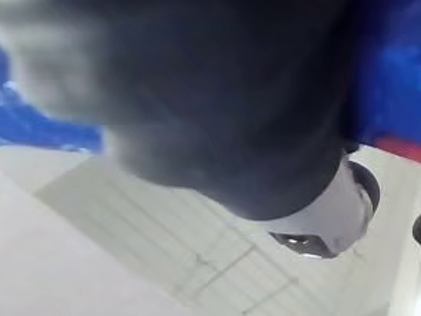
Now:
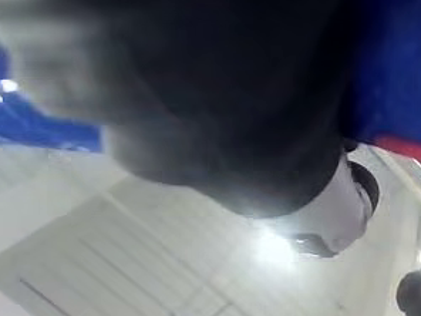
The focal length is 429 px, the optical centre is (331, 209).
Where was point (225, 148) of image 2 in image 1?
on the gripper
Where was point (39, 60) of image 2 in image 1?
on the gripper
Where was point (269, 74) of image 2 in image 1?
on the gripper
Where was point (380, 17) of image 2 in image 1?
on the gripper
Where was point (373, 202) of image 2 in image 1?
on the gripper
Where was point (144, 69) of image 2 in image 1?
on the gripper
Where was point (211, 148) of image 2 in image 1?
on the gripper
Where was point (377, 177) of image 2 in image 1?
out of view
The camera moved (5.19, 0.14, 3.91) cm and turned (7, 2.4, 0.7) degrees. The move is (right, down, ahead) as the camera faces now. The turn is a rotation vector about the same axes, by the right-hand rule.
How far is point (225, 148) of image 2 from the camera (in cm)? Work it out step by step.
Match in image 1: it moves with the camera, so can't triangulate
Depth by eye ≈ 7.0 cm
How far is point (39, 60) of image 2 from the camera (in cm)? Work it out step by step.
Match in image 1: it moves with the camera, so can't triangulate
Depth by eye ≈ 6.1 cm
